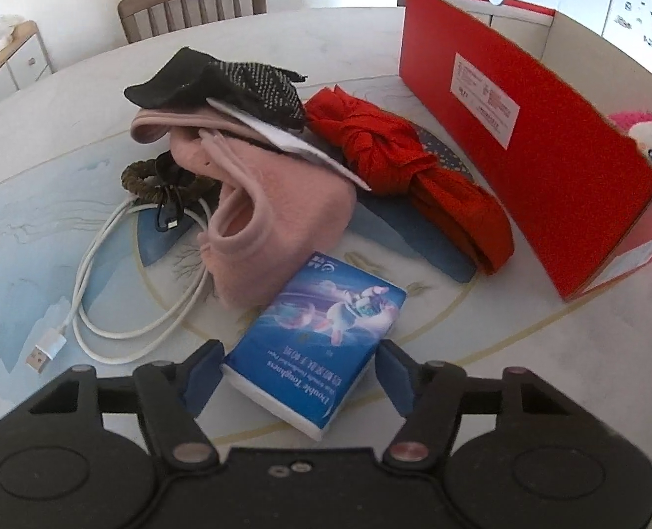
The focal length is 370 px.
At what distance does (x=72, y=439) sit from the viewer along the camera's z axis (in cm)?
5.3

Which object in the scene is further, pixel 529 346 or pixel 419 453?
pixel 529 346

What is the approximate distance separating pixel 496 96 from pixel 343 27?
0.342m

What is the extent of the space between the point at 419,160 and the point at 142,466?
210mm

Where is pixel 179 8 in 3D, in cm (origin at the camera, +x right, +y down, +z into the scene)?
(-44.2, -79.9, 87.1)

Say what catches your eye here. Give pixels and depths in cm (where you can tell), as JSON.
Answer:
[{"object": "blue tissue pack", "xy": [330, 318], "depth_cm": 14.5}, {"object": "dark hair tie", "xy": [152, 181]}, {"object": "red box", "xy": [531, 161], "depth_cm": 19.8}, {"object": "pink knit garment", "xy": [271, 219], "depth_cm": 14.7}, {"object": "white USB cable", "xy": [115, 334]}, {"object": "knotted red cloth", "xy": [409, 155], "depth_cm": 21.4}]

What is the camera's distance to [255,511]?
47mm

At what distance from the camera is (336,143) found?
243 millimetres

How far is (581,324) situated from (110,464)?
24.1 centimetres

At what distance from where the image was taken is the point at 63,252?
219mm

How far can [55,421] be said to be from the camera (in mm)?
57

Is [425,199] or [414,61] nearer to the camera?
[425,199]

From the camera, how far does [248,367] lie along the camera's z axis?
133 mm

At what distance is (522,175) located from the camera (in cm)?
21.3

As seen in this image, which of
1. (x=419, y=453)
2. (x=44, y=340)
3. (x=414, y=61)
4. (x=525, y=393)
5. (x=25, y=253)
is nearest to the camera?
(x=419, y=453)

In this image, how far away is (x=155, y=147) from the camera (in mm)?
285

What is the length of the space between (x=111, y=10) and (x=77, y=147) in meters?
0.980

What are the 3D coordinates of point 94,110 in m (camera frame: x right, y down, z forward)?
(-0.265, -0.180, 0.337)
